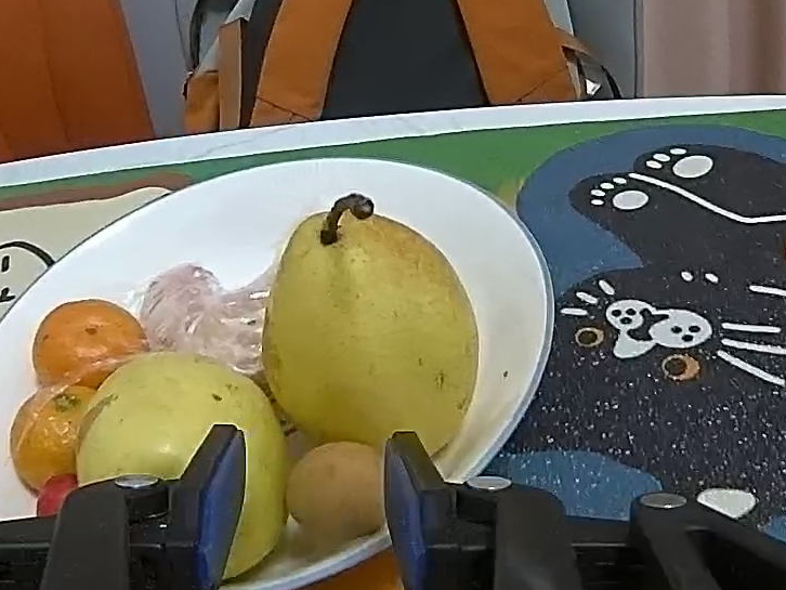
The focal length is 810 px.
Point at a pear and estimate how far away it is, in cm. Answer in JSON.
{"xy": [369, 316], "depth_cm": 19.5}
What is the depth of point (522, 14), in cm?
60.3
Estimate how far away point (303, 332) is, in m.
0.201
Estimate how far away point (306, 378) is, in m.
0.203
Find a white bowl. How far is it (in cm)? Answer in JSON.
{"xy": [231, 224], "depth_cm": 33.8}
